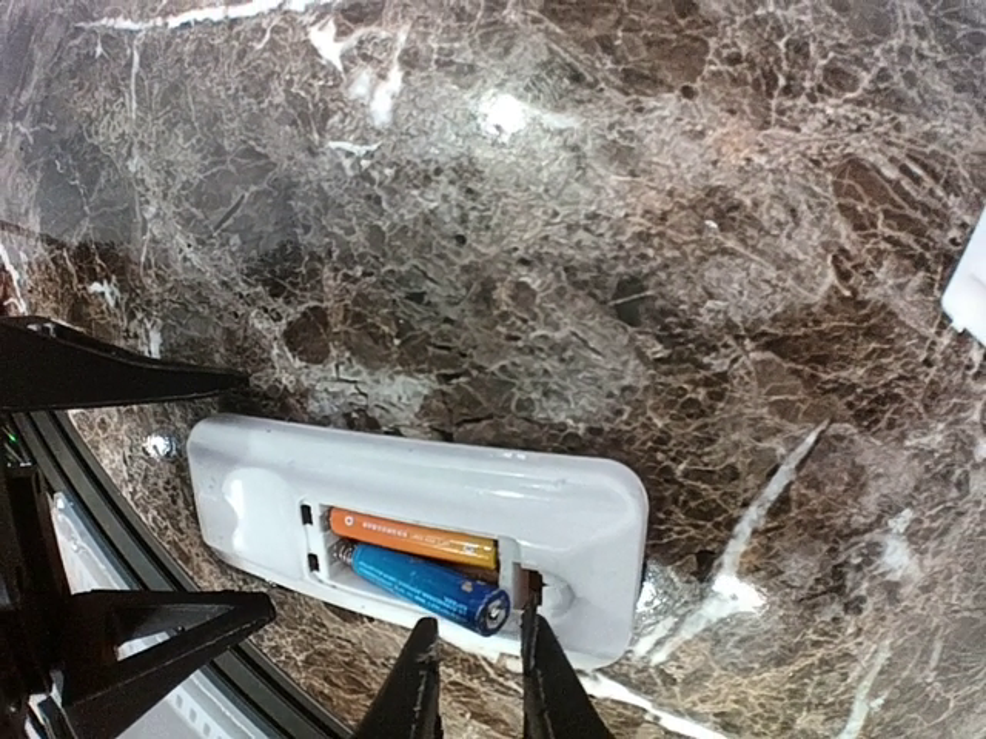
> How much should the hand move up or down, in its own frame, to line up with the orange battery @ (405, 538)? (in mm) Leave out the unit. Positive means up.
6
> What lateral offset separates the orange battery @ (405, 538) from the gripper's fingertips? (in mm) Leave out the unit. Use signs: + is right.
-16
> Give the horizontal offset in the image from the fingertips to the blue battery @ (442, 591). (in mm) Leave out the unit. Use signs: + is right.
-8
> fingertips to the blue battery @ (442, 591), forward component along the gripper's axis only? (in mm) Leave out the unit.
13
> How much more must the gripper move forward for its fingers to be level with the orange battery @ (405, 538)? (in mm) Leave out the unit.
22
